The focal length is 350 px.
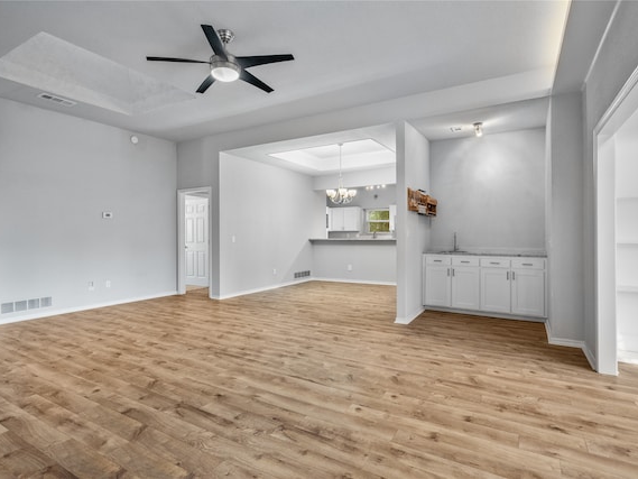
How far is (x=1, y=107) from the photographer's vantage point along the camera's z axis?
4.65m

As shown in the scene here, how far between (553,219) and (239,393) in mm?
3703

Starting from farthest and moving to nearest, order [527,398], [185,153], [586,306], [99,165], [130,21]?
[185,153] > [99,165] > [586,306] > [130,21] > [527,398]

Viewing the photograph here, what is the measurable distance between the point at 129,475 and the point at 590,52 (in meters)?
4.49

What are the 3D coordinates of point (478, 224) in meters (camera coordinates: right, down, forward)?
(2.61, -0.24, 5.84)

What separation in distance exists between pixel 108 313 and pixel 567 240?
6161mm

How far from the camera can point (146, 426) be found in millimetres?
2132

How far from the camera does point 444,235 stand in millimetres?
6090

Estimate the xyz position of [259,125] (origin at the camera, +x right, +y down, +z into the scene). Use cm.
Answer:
(-99, -190, 580)

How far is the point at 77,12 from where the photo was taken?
2875mm

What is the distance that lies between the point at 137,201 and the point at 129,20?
12.9ft

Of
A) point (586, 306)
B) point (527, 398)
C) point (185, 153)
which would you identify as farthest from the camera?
point (185, 153)

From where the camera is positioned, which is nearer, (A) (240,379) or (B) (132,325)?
(A) (240,379)

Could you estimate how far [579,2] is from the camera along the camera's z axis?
246cm

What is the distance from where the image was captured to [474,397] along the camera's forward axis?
8.45ft

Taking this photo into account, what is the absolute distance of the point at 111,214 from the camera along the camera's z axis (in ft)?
19.6

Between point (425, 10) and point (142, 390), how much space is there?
376 centimetres

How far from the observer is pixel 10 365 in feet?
10.3

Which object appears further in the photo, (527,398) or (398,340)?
(398,340)

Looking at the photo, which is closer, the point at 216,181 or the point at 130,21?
the point at 130,21

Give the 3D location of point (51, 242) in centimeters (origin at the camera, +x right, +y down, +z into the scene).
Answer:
(-404, 5, 516)

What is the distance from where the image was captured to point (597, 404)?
2.49m

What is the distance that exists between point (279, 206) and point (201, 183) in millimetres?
1986
